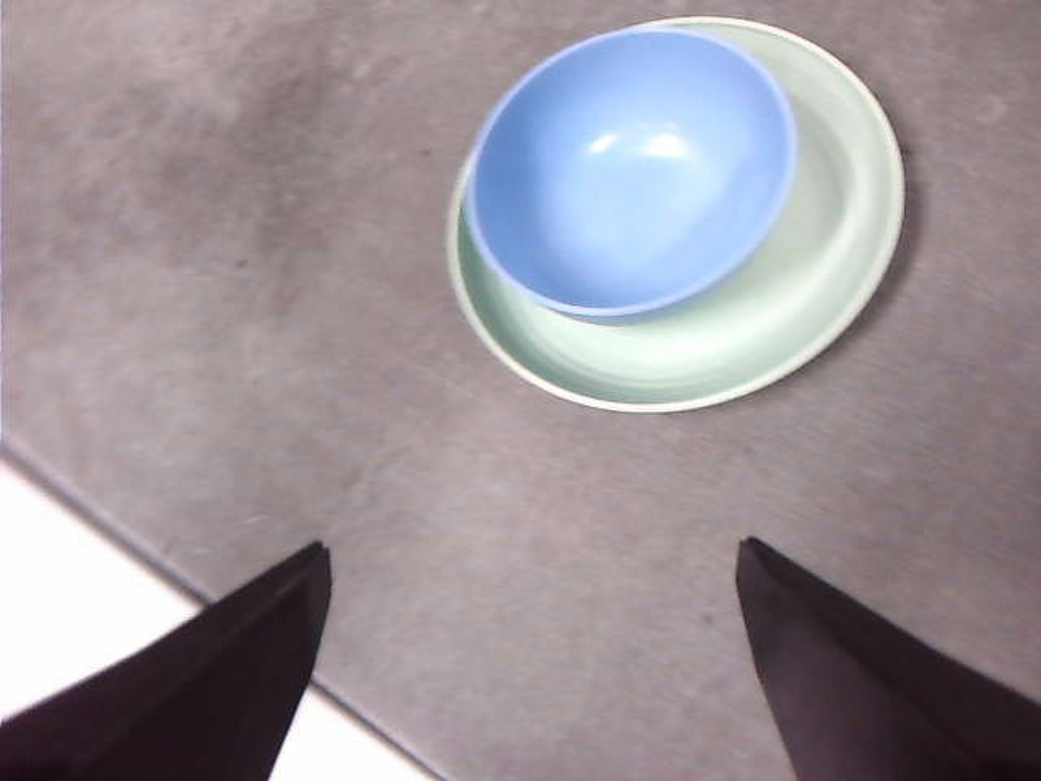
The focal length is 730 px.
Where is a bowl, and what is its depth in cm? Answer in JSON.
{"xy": [630, 173], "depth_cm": 37.7}
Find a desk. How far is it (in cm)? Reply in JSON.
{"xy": [196, 244], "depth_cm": 43.3}
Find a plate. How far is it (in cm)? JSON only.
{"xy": [815, 279], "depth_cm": 32.7}
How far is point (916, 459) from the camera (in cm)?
29.7
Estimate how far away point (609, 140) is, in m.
0.38
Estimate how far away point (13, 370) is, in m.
0.44
